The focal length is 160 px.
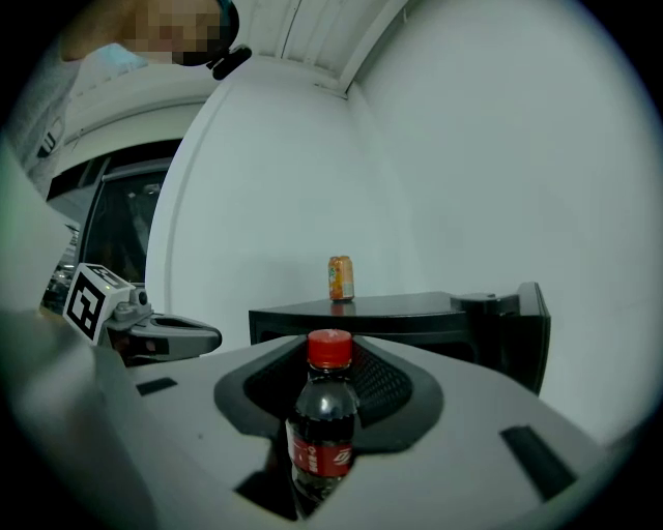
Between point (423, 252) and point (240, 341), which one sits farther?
point (423, 252)

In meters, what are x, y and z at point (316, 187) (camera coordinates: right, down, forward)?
(-0.070, -0.361, 0.707)

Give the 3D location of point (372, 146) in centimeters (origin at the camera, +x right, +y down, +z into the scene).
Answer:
(24.8, -70.2, 79.9)

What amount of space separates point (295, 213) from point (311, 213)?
6.9 centimetres

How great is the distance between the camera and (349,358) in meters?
0.098

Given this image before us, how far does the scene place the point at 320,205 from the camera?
27.43 inches

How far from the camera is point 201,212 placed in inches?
19.66

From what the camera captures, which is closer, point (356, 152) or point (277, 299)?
point (277, 299)

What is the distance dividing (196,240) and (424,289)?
91.7 cm

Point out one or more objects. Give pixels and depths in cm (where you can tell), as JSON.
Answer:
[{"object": "dark cola bottle", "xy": [323, 440]}, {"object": "red cap", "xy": [329, 350], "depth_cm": 9.6}]

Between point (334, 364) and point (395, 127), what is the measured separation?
1040 mm

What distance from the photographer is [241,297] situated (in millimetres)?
512

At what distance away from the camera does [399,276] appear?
672 millimetres

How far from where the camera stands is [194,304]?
0.443 metres

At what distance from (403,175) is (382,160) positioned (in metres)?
0.179

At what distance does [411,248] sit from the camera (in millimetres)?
637

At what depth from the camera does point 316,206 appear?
0.689 metres

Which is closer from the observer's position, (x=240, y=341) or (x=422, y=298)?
(x=422, y=298)
